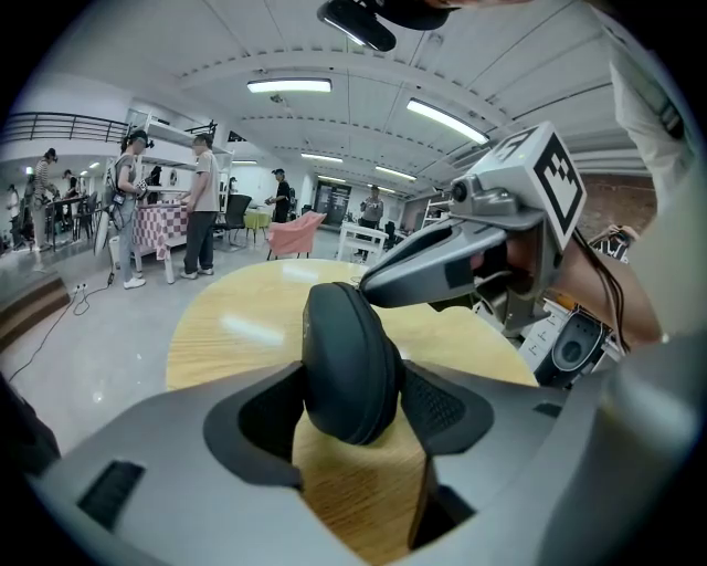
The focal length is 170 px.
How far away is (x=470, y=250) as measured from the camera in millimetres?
92

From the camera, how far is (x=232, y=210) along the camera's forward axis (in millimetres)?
2271

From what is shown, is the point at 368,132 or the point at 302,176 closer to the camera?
the point at 368,132

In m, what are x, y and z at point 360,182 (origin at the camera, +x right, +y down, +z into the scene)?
(0.284, -3.307, 5.128)

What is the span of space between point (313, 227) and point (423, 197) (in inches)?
180.86

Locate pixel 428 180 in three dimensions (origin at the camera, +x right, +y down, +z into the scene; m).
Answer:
(2.501, -3.332, 4.761)

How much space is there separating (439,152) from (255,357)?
4551 mm

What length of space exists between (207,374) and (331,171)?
6.231m

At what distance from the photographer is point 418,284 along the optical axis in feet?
0.361

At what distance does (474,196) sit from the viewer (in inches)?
4.44

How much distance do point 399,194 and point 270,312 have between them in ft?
20.193

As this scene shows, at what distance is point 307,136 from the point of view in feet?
11.604

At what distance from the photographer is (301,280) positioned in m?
0.343

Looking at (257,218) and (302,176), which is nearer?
(257,218)

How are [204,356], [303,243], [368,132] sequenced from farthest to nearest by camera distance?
[368,132] > [303,243] > [204,356]

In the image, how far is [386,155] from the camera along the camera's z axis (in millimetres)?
3940

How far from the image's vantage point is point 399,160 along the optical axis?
4077 millimetres

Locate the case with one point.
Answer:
(351, 359)
